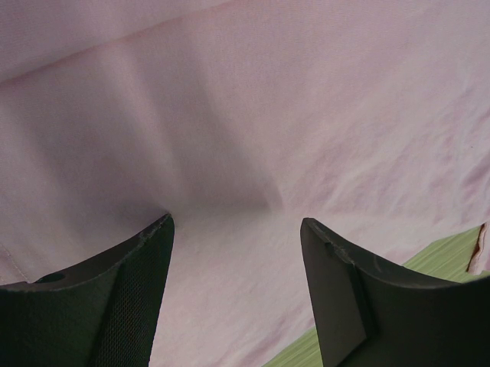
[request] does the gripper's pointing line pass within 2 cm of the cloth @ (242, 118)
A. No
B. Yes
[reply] A. No
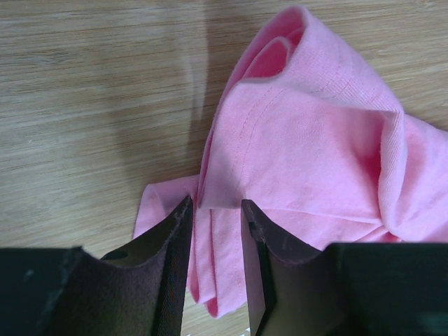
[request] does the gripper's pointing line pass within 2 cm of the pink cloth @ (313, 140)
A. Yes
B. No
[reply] B. No
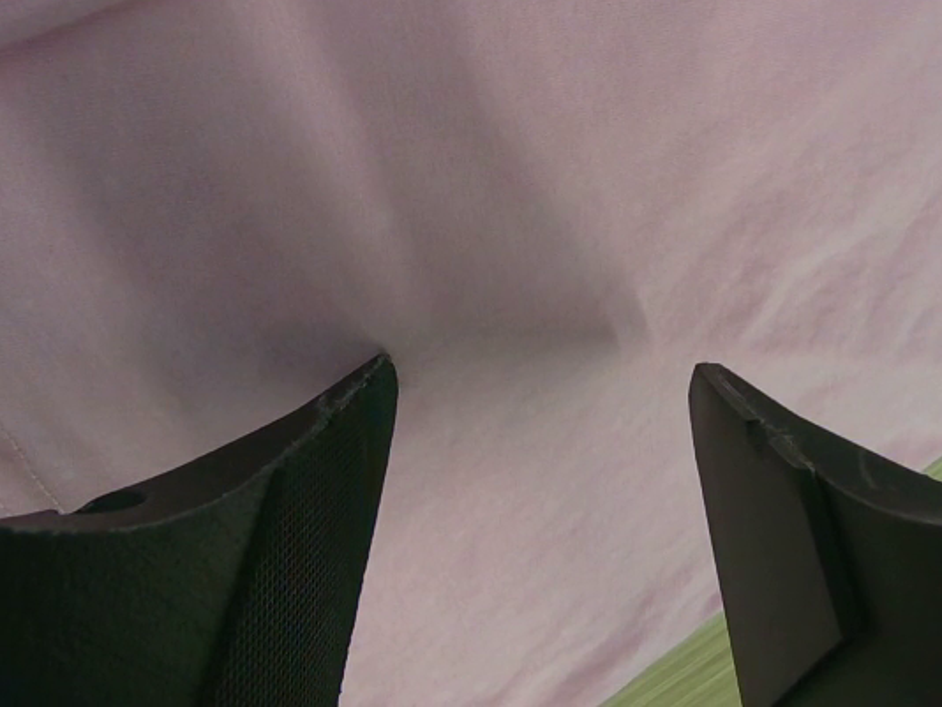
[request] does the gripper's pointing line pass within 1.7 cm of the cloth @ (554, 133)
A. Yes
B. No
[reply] B. No
